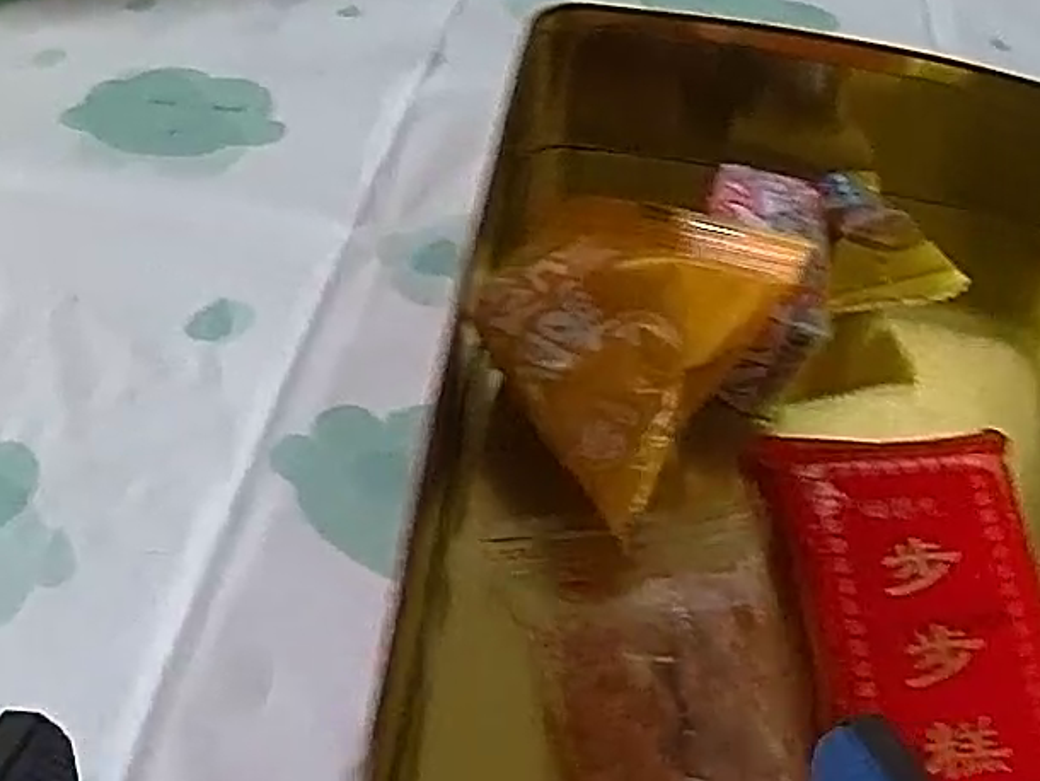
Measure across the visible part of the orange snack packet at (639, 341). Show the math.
Physical size ≈ 4.9 cm
Endpoints: (515, 256), (712, 391)
Size in pixels = √((712 − 515)² + (391 − 256)²) = 239 px
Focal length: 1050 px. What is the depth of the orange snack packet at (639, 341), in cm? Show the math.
Distance = focal length × physical size / size in pixels = 1050 × 4.9 / 239 = 21.5 cm
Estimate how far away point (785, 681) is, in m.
0.175
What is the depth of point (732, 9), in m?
0.335
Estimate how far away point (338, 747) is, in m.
0.191
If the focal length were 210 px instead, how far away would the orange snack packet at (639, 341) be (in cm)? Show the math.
Distance = focal length × physical size / size in pixels = 210 × 4.9 / 239 = 4.3 cm
